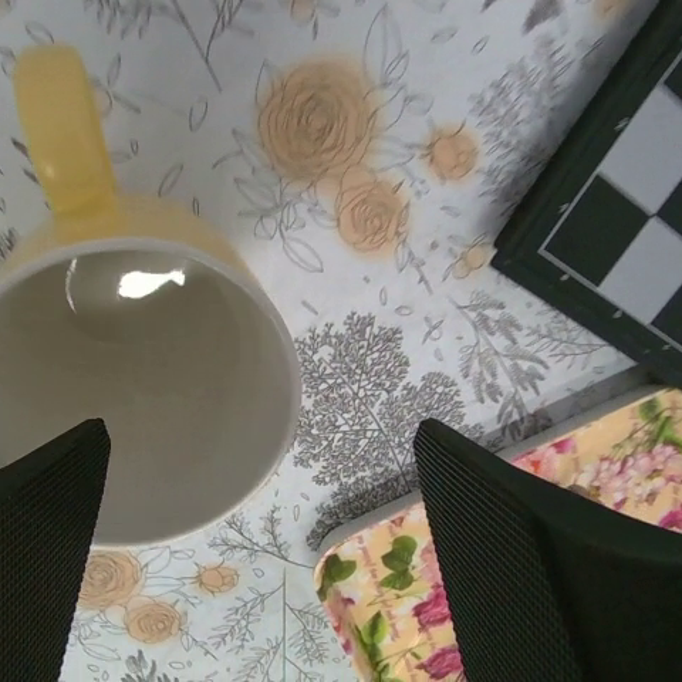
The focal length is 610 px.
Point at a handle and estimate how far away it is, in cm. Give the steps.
Position in the image: (54, 93)
Endpoints: (42, 46), (82, 213)
Apparent size = √((82 − 42)² + (213 − 46)²) = 172 px
Physical size ≈ 3.4 cm
Depth = focal length × physical size / apparent size = 610 × 3.4 / 172 = 12.1 cm
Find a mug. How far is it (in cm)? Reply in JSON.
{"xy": [121, 330], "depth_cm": 22.9}
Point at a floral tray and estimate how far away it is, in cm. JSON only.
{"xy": [623, 455], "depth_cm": 31.9}
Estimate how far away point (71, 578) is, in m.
0.119
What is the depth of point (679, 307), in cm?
26.6
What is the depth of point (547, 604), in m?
0.079
